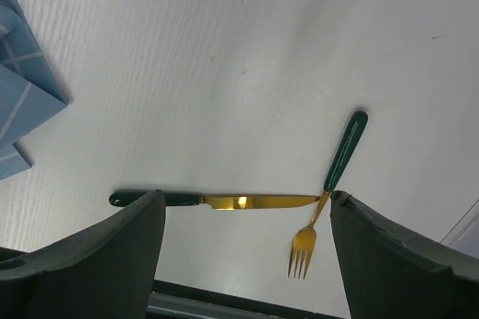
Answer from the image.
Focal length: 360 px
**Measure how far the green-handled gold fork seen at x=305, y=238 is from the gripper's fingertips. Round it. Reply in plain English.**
About 24 cm straight-line.

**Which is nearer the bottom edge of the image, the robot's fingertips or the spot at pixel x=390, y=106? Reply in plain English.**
The robot's fingertips are nearer the bottom of the image than the spot at pixel x=390, y=106.

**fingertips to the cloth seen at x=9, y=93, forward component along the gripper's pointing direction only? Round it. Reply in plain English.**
About 12 cm, forward only.

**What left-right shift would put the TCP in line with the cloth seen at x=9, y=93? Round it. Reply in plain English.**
From here, 18 cm left.

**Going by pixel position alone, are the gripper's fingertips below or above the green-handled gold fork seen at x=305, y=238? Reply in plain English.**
In the picture, the gripper's fingertips are above the green-handled gold fork seen at x=305, y=238.

